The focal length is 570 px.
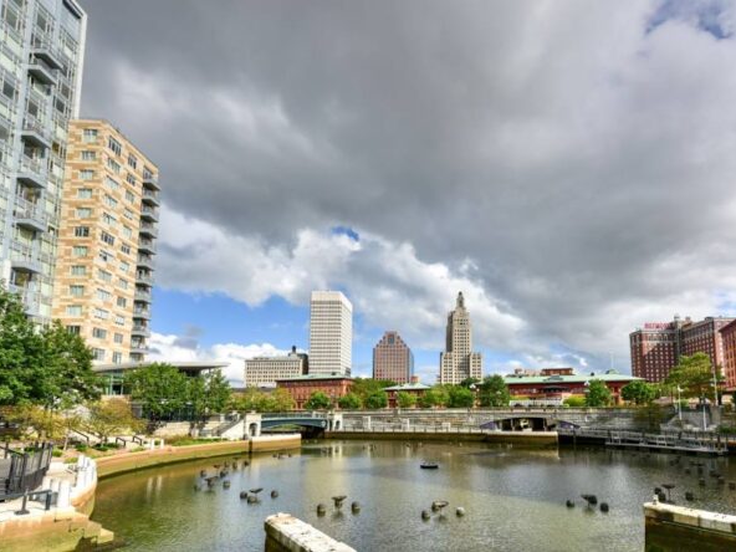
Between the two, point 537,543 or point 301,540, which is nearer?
point 301,540

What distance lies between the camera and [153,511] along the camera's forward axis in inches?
1713

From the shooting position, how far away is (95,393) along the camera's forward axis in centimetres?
7347

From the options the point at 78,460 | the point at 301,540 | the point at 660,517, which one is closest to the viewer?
the point at 301,540

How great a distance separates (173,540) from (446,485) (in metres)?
31.6

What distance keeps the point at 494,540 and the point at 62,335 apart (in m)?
59.2

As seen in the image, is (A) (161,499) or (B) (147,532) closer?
(B) (147,532)

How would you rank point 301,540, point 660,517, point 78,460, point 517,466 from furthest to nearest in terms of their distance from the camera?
point 517,466 → point 78,460 → point 660,517 → point 301,540

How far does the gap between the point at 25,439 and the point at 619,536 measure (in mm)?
56336

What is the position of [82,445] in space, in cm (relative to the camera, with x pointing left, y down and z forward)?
(3104, 1850, 6304)

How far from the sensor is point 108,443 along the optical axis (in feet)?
228

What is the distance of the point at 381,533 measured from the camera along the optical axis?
1489 inches

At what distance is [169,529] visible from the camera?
38.4 meters

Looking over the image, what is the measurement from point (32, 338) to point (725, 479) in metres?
72.4

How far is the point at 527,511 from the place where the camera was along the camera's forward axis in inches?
1735

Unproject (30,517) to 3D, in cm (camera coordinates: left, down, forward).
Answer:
(1624, 1166, 2797)

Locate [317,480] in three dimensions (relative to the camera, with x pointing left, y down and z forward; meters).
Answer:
(5.53, 22.77, 63.28)

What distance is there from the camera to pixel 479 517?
42.0 meters

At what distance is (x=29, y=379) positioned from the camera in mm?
54401

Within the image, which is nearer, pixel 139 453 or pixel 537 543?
pixel 537 543

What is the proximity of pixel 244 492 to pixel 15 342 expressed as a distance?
25.5 meters

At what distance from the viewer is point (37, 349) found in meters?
56.9

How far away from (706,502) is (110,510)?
157ft
